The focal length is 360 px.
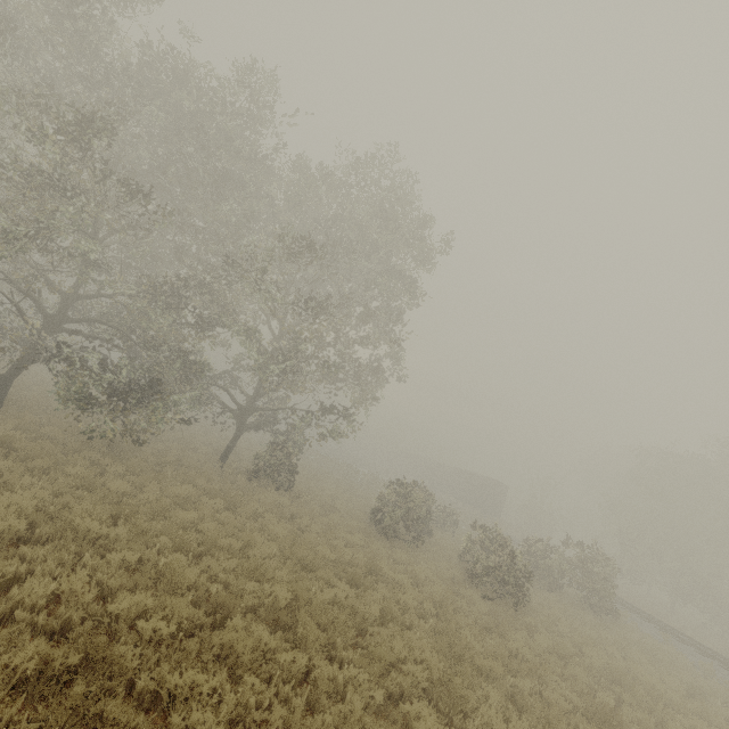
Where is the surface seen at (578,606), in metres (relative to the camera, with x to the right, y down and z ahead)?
(10.66, 12.08, 18.19)

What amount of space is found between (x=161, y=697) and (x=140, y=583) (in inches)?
85.8

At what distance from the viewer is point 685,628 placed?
24953 millimetres

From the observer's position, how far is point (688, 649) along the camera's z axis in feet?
58.0

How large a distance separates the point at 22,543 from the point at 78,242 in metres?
9.66

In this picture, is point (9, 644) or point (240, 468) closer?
point (9, 644)

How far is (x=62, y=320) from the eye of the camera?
1482cm

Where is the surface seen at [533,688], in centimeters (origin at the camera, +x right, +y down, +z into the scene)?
(401, 768, 863)

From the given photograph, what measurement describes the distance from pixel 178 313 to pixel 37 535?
9.16 metres

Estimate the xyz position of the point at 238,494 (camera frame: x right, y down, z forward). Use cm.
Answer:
(-475, 493, 1377)

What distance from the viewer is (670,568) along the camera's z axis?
27.7m

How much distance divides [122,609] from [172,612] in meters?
0.75

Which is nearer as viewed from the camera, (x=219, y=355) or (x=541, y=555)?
(x=541, y=555)

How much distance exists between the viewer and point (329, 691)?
20.1 ft

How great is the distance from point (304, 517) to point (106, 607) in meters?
9.37

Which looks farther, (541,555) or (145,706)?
(541,555)

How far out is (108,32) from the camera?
13.0 m

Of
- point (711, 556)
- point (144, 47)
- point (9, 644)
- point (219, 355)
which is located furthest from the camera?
point (219, 355)

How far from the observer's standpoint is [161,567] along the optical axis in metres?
7.57

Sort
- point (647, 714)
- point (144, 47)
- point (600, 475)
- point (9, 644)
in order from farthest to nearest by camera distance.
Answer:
1. point (600, 475)
2. point (144, 47)
3. point (647, 714)
4. point (9, 644)

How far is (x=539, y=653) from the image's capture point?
10.8m

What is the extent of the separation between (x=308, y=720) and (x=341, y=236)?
54.8ft

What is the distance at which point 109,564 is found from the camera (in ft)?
22.9
